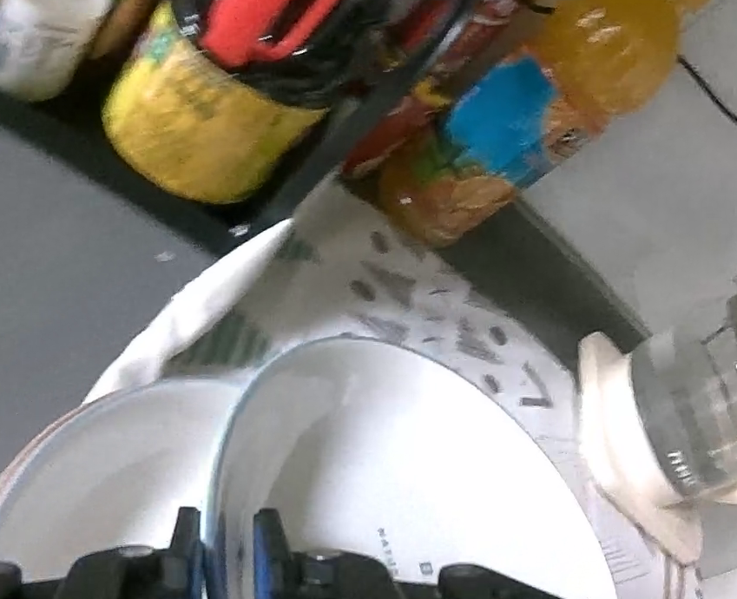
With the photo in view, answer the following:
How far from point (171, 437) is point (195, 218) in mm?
128

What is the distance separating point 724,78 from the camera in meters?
0.443

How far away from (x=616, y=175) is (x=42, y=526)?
19.91 inches

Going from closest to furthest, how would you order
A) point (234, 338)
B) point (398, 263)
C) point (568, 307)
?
point (234, 338) < point (398, 263) < point (568, 307)

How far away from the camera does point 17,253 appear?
273 mm

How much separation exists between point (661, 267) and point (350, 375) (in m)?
0.488

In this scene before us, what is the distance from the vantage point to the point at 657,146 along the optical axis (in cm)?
50.1

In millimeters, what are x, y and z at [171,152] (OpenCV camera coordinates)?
(-94, -74, 302)

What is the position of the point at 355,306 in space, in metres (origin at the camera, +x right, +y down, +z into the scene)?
(-0.008, 0.005, 0.408)

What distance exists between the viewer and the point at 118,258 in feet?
1.019

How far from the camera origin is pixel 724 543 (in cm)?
97.4

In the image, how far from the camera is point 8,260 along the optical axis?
0.268m

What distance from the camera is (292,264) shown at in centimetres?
38.5

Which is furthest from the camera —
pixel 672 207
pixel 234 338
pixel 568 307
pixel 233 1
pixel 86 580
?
pixel 568 307

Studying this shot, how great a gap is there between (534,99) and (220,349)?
254mm

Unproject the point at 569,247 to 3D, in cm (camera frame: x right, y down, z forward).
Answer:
(19.0, -5.1, 59.0)

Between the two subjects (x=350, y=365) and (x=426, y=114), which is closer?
(x=350, y=365)

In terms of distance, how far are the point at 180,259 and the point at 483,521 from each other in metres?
0.210

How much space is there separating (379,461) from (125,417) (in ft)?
0.333

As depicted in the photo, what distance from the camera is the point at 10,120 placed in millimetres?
296

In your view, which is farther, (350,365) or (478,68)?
(478,68)

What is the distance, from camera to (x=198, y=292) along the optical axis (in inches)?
11.59

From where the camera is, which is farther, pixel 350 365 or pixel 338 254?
pixel 338 254
